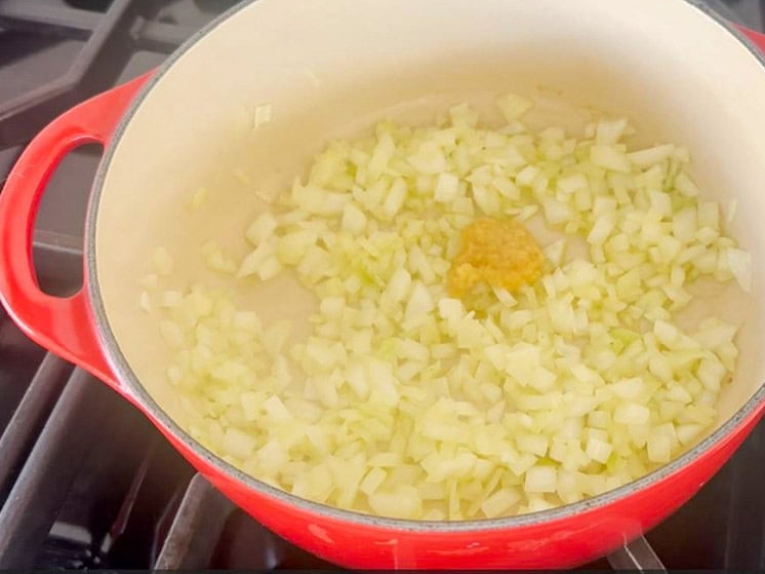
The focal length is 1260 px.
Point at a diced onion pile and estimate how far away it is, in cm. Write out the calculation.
Location: (480, 351)
Endpoints: (170, 371), (747, 277)
Span in the image = √((747 - 170)² + (371 - 277)²) = 585 px
Actual span ≈ 23.1 cm
Depth = focal length · actual span / span in the image = 1260 · 23.1 / 585 = 49.8 cm
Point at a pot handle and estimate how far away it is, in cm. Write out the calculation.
Location: (17, 233)
Endpoints: (40, 344), (65, 112)
Span in the image = √((65 - 40)² + (344 - 112)²) = 233 px
Actual span ≈ 7.7 cm
Depth = focal length · actual span / span in the image = 1260 · 7.7 / 233 = 41.6 cm
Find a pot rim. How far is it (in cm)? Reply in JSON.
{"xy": [467, 525], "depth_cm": 36.8}
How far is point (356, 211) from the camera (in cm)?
54.6
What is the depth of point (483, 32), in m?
0.550
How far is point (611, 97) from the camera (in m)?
0.567
